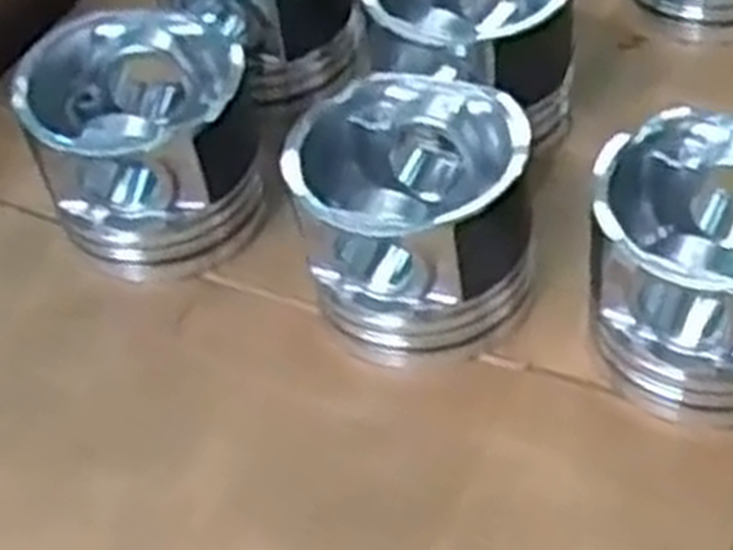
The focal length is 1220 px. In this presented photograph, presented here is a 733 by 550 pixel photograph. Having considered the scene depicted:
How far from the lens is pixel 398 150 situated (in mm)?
615

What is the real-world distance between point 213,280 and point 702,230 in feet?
0.854

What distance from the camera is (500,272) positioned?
58.5cm

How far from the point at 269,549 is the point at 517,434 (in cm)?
12.2

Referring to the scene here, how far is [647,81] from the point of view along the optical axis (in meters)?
0.720

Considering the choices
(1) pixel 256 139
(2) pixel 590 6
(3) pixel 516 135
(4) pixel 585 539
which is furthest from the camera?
(2) pixel 590 6

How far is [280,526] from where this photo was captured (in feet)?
1.788

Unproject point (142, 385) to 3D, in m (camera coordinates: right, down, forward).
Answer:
(-0.110, 0.054, 0.611)

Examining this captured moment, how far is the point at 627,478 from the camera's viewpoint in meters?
0.531

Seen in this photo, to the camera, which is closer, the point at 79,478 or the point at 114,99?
the point at 79,478

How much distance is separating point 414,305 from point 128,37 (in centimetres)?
22.8

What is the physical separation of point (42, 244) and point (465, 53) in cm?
25.2

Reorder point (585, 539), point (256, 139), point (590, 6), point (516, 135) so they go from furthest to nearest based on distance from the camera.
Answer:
point (590, 6) > point (256, 139) > point (516, 135) > point (585, 539)

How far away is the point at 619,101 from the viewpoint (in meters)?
0.704

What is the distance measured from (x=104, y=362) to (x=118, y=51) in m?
0.172

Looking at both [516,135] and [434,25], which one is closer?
[516,135]

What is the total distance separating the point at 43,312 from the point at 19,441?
0.272ft

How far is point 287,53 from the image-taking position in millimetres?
707

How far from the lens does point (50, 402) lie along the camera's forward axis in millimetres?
603

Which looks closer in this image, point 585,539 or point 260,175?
point 585,539

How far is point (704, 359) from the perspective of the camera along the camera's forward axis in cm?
52.5

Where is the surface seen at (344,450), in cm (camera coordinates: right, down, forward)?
(-1.0, 8.2, 57.1)

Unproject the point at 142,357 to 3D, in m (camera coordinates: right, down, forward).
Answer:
(-0.112, 0.042, 0.626)
